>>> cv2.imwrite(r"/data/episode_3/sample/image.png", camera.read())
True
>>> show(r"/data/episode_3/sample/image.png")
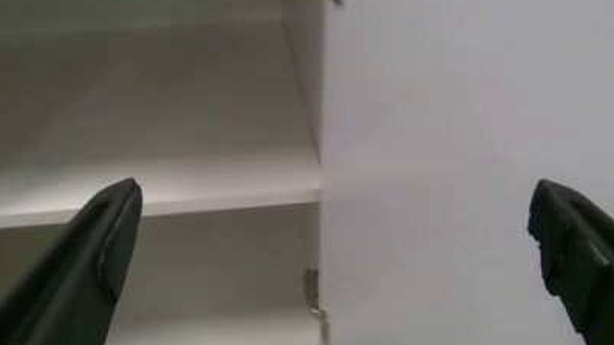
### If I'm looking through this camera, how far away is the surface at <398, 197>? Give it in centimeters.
32.2 centimeters.

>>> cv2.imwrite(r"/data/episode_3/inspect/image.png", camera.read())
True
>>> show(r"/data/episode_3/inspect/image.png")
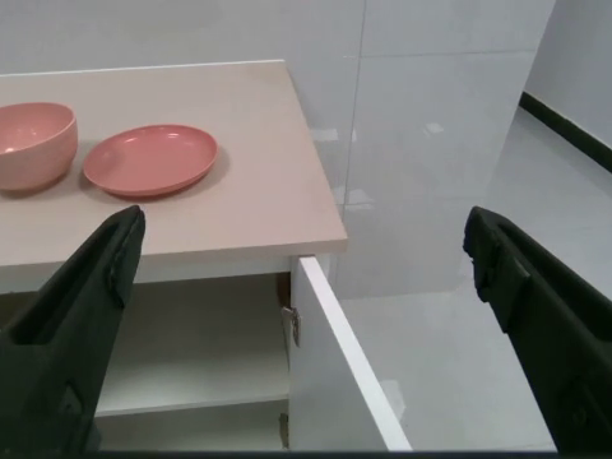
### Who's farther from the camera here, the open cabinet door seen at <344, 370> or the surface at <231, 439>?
The surface at <231, 439>.

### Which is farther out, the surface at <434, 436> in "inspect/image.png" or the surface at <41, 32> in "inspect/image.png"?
The surface at <434, 436> in "inspect/image.png".

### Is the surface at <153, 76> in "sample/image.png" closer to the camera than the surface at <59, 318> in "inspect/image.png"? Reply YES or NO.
NO.

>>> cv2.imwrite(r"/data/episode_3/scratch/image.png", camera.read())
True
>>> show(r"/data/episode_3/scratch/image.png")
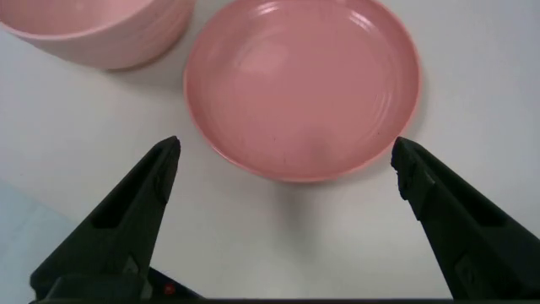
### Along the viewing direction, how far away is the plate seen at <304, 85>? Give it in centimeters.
21.3 centimeters.

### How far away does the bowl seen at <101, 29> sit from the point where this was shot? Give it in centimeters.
15.5 centimeters.

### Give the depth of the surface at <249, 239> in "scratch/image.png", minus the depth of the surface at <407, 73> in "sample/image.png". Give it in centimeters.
-10.0 centimeters.

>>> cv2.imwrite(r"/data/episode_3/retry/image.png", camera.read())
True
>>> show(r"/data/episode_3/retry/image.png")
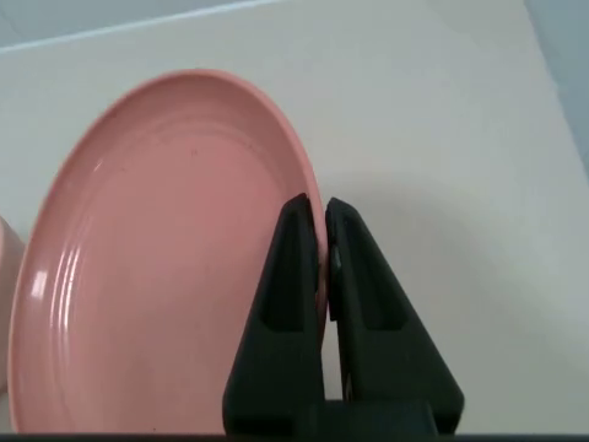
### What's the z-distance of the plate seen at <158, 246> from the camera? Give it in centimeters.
16.7 centimeters.

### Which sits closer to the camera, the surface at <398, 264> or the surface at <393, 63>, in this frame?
The surface at <398, 264>.

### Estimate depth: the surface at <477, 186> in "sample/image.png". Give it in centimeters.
22.8 centimeters.

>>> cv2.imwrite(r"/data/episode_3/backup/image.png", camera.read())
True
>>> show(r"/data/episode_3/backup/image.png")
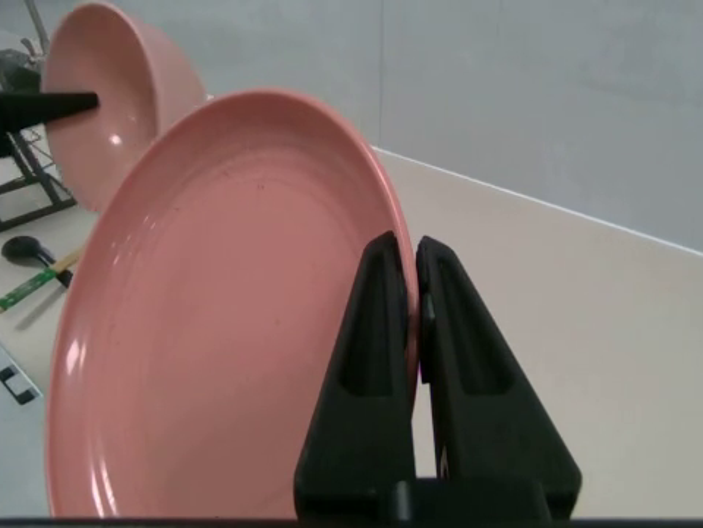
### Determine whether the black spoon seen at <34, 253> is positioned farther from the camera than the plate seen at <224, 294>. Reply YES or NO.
YES.

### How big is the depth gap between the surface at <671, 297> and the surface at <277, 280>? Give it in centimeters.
31.5 centimeters.

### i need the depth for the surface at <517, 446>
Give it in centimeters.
7.0 centimeters.

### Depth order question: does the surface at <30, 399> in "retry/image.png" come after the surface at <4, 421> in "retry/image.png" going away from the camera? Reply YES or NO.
NO.

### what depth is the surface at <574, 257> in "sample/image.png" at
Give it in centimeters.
10.2 centimeters.

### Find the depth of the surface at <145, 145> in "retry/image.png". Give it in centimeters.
17.5 centimeters.

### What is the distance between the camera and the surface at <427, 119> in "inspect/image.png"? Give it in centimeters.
102.4 centimeters.

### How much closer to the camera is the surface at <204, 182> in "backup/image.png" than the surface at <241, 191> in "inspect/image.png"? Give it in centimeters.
30.8 centimeters.

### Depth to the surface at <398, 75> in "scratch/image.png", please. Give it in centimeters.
18.9 centimeters.

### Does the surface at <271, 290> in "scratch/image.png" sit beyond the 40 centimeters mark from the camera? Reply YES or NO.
NO.

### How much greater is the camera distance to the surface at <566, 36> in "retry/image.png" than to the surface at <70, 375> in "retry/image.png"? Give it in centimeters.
27.0 centimeters.

